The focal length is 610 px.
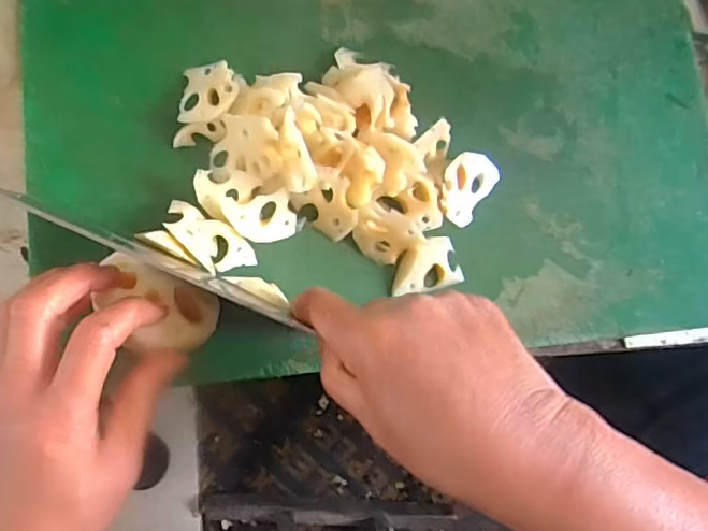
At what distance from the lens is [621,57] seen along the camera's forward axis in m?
0.429

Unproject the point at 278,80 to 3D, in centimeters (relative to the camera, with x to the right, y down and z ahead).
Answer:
(-4.7, -11.5, 36.3)

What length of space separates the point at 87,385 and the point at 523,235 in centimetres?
27.8

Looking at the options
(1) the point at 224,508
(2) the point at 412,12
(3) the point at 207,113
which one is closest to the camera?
(3) the point at 207,113

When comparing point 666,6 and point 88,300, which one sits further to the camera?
point 666,6

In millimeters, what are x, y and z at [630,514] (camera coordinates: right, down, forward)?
(102, 92, 254)

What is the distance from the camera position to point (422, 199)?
392mm

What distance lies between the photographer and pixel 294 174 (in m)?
0.369

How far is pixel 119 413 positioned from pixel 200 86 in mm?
201

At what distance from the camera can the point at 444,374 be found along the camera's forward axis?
0.266 m

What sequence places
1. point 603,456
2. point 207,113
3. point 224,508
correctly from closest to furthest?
point 603,456 → point 207,113 → point 224,508

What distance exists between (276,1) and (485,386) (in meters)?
0.282

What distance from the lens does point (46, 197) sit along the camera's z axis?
1.186 ft

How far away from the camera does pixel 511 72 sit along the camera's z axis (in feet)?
1.355

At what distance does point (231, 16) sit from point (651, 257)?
0.321 meters

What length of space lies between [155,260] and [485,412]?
0.191m

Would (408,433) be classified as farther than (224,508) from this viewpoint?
No

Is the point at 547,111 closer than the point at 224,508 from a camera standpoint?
Yes

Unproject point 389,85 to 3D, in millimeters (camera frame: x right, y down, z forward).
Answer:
(21, -113, 374)

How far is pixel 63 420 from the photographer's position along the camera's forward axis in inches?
10.74

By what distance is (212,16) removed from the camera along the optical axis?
1.274 feet

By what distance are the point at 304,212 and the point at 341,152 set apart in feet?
0.149

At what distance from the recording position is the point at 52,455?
270mm
